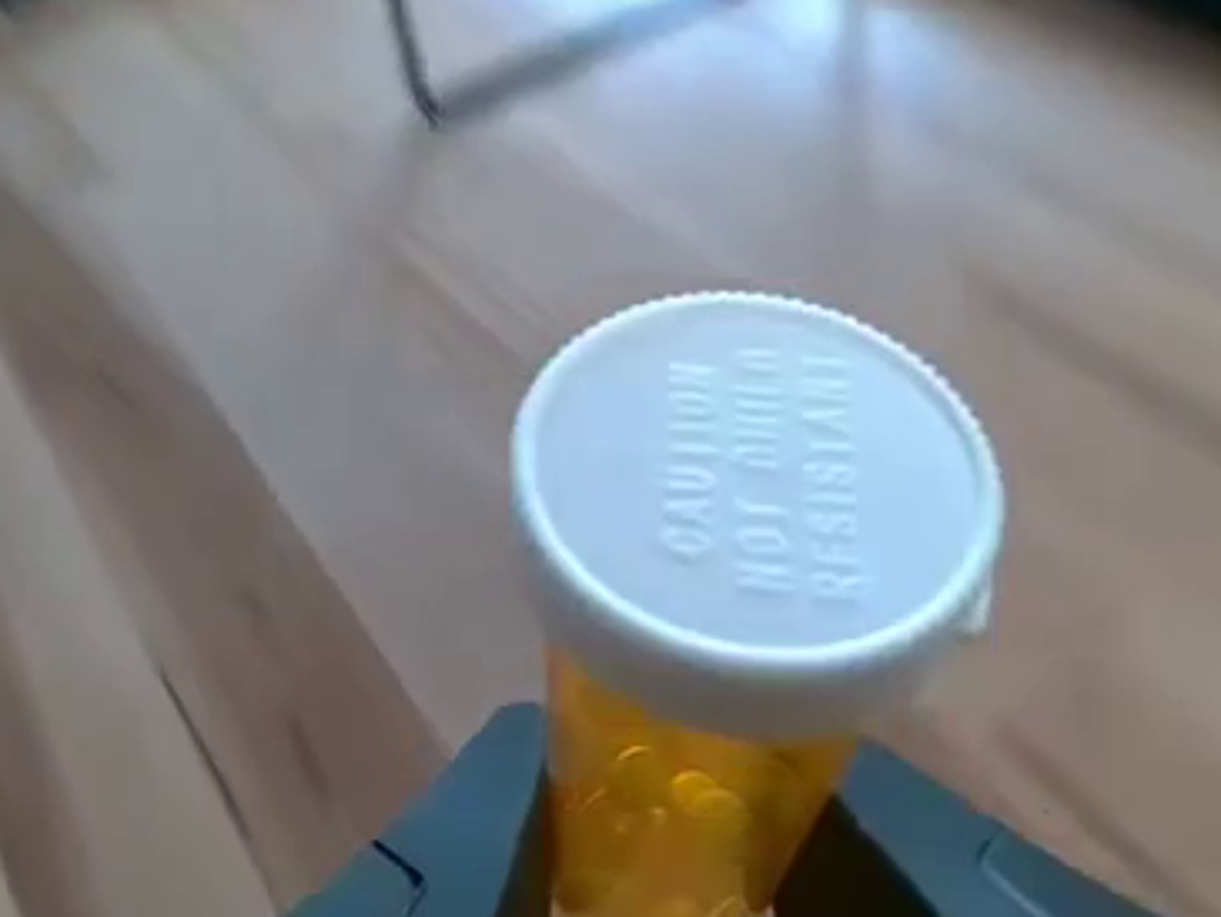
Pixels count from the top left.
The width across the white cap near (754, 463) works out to 26 mm.
